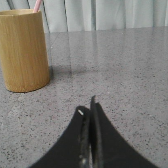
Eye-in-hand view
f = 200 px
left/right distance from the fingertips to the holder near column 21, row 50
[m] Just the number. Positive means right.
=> -0.105
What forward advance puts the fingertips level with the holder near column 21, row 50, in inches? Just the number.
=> 8.2
